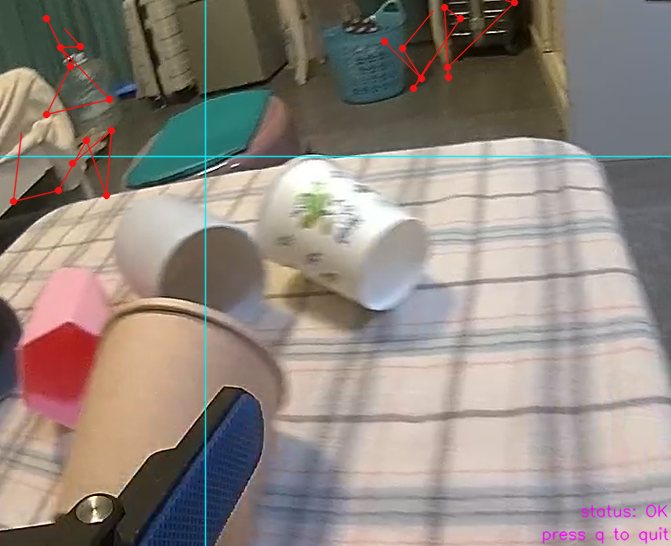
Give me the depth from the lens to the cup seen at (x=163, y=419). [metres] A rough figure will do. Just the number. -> 0.2
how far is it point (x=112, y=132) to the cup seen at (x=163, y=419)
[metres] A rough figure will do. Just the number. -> 3.0
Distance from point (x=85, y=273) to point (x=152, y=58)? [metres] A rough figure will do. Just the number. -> 2.8
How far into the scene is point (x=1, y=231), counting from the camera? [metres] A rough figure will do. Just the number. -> 1.9
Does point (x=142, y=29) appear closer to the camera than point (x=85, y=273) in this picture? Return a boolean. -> false
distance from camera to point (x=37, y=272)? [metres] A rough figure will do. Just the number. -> 0.5
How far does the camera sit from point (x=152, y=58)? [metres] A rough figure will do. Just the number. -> 2.8
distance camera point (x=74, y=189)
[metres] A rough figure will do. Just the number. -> 1.8
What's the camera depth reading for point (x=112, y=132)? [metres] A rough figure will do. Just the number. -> 2.8
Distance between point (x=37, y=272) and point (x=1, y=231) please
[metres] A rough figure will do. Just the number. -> 1.7
